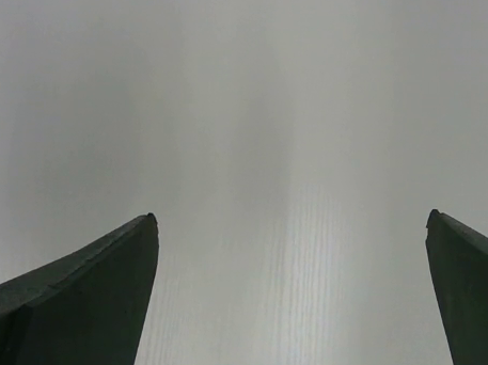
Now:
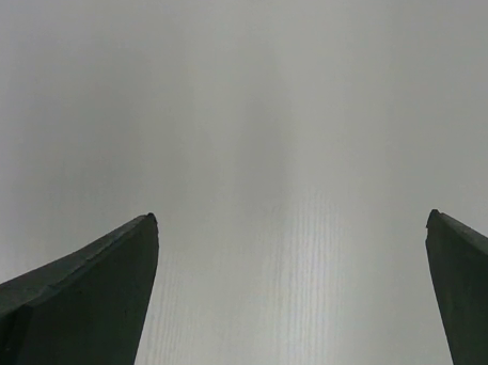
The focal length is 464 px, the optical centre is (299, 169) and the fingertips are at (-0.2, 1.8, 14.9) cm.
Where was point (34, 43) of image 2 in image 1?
[32, 35]
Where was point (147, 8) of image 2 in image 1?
[150, 1]
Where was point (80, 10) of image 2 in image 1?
[81, 2]
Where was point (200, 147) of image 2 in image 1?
[198, 142]
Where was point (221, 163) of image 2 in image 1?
[220, 157]
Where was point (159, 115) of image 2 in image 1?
[157, 110]
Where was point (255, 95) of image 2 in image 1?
[257, 87]
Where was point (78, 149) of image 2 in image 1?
[72, 146]
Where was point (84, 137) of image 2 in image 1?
[79, 133]
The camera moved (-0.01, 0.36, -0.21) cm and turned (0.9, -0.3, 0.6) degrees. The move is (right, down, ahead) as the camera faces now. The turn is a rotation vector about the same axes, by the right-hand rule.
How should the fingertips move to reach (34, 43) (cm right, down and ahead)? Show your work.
Match in image 1: (32, 35)
Lens distortion: small
With the camera's turn undone = (32, 35) rotated by (-0.9, 0.3, -0.6) degrees = (35, 46)
Shift in y = 46 - 43 = 3 px, too small to triangulate
Depth by eye ≈ 24.0 cm
Right of the camera = (x - centre x) × depth / focal length = (34 - 299) × 24.0 / 464 = -13.7 cm
Down from the camera = (y - centre y) × depth / focal length = (43 - 169) × 24.0 / 464 = -6.5 cm
From the fingertips = (right, down, depth) - fingertips = (-13.7, -6.5, 24.0) - (-0.2, 1.8, 14.9) = (-13.5, -8.3, 9.1) cm
Between the fingers? no
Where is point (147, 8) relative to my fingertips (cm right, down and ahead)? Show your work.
Match in image 1: (150, 1)
Lens distortion: small
With the camera's turn undone = (150, 1) rotated by (-0.9, 0.3, -0.6) degrees = (152, 11)
Shift in x = 152 - 147 = 5 px, too small to triangulate
Depth by eye ≈ 27.4 cm
Right of the camera = (x - centre x) × depth / focal length = (147 - 299) × 27.4 / 464 = -9.0 cm
Down from the camera = (y - centre y) × depth / focal length = (8 - 169) × 27.4 / 464 = -9.5 cm
From the fingertips = (right, down, depth) - fingertips = (-9.0, -9.5, 27.4) - (-0.2, 1.8, 14.9) = (-8.8, -11.3, 12.5) cm
Between the fingers? no
